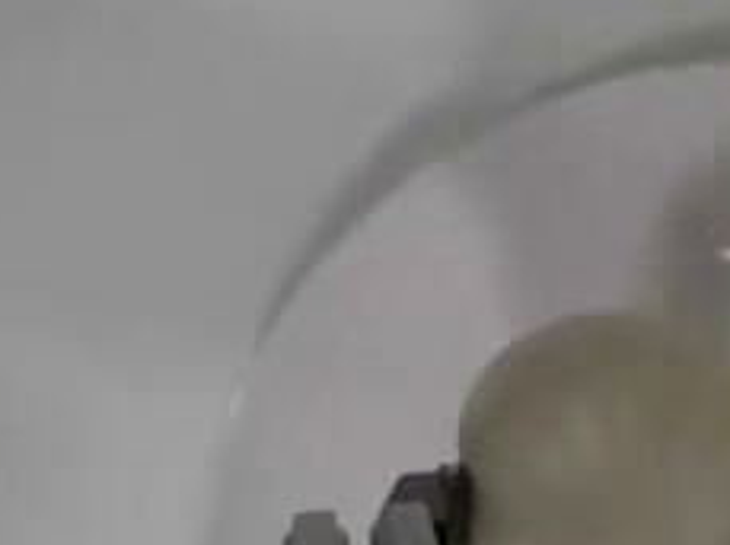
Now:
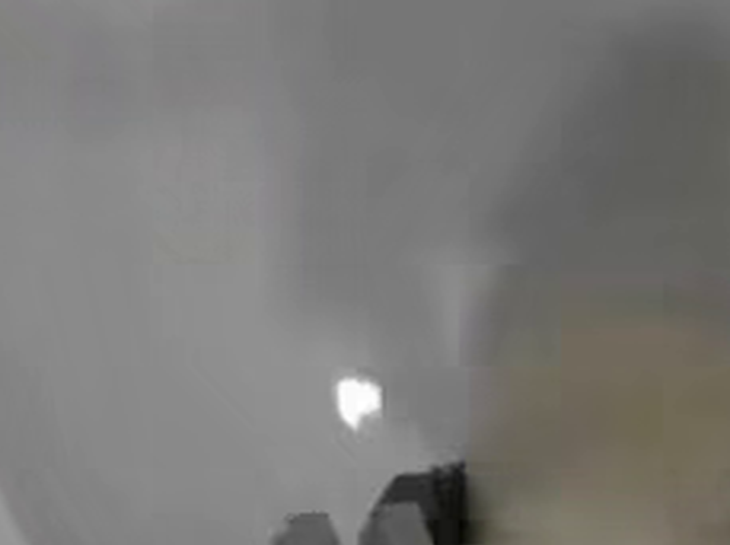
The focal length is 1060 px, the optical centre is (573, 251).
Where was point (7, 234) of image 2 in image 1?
[238, 511]
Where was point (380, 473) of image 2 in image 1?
out of view
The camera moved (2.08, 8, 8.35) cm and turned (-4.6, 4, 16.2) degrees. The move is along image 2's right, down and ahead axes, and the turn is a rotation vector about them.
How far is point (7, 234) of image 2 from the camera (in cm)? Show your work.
Same point in image 1: (238, 511)
Lens distortion: small
Corrected for the turn = (238, 511) rotated by (4.6, -4, -16.2) degrees = (238, 521)
Parallax in y = 521 - 234 = 287 px
Pixels from centre = 521 - 251 = 270 px
Depth = (focal length * move down - pixels from centre * move ahead) / parallax = (1060 * 8 - 270 * 8.35) / 287 = (8480 - 2254.5) / 287 = 6225.5 / 287 = 21.7 cm
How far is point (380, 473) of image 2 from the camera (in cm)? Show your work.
Same point in image 1: out of view, so can't triangulate
Estimated depth ≈ 23.3 cm
